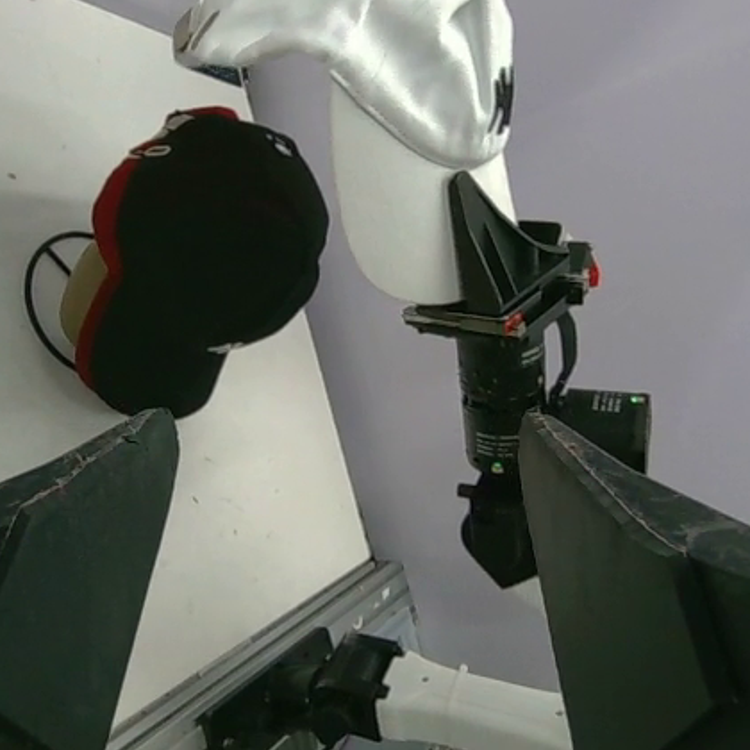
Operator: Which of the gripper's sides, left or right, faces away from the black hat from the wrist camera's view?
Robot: right
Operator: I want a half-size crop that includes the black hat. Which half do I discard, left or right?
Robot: right
